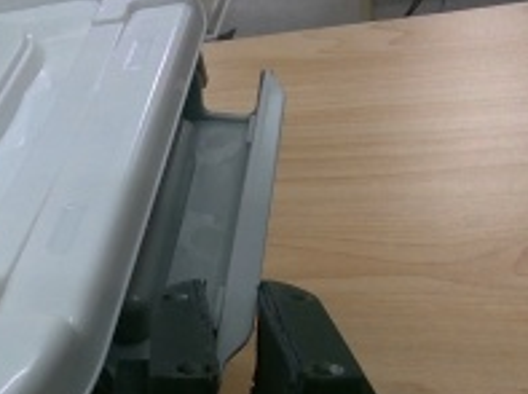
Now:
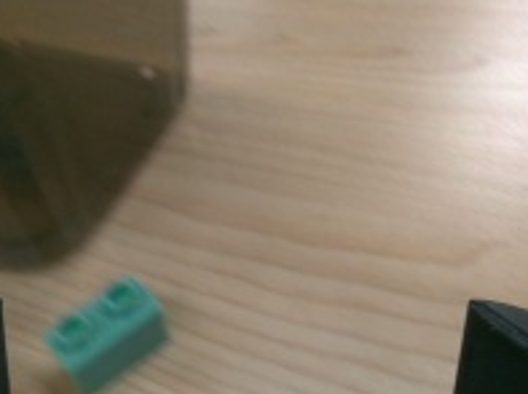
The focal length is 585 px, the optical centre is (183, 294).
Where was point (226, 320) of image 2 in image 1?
out of view
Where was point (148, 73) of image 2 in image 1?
out of view
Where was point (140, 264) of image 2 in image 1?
out of view
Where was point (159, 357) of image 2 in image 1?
out of view
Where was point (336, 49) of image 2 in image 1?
out of view
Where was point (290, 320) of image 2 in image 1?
out of view
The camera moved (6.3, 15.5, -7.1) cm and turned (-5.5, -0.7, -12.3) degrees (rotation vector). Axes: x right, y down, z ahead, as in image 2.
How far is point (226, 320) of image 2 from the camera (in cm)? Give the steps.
In image 1: out of view, so can't triangulate
Estimated depth ~ 18.0 cm
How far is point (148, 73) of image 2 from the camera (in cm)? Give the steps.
In image 1: out of view, so can't triangulate
Estimated depth ~ 20.1 cm
